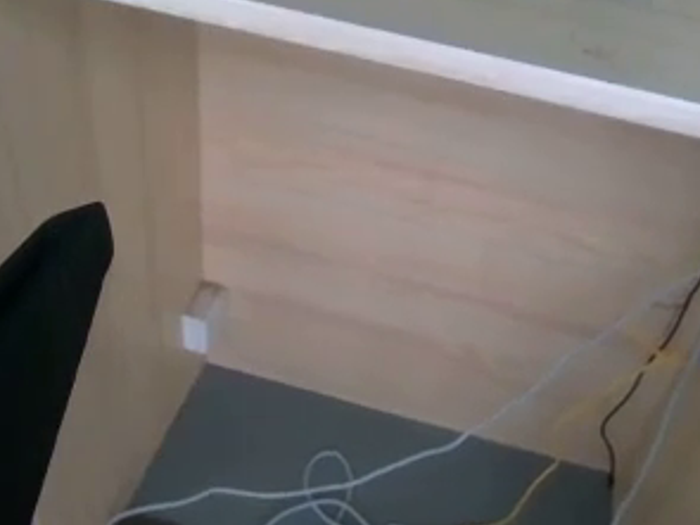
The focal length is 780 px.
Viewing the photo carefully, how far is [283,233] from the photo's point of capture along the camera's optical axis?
115.6 cm

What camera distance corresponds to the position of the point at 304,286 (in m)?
1.221

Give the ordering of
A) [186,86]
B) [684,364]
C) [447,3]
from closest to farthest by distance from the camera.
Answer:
[447,3], [186,86], [684,364]

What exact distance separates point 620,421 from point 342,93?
67.9 cm

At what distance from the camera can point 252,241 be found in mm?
1179

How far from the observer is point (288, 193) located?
1.100 m

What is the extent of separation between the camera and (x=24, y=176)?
0.685m

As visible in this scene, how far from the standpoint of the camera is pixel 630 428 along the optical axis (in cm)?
120.8

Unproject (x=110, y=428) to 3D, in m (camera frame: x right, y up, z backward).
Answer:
(-0.328, -0.229, -1.073)

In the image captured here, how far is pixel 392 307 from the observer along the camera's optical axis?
1206 millimetres

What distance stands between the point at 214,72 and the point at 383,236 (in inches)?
12.82

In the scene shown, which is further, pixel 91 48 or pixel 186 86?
pixel 186 86

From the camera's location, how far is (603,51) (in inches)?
15.53

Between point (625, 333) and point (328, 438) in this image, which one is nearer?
point (625, 333)

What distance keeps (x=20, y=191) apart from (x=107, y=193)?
16.0 centimetres

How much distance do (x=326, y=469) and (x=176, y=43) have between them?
2.423 ft

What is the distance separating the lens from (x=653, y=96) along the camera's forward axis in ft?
1.207

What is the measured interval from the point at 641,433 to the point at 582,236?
375mm

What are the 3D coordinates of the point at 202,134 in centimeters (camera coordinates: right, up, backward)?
(-19.8, 17.5, -106.0)

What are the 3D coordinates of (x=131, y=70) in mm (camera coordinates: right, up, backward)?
(-228, 203, -816)

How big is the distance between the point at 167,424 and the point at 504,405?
56.7 cm

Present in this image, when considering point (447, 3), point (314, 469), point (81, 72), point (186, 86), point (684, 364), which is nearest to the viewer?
point (447, 3)

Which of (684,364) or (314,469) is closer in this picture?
(684,364)
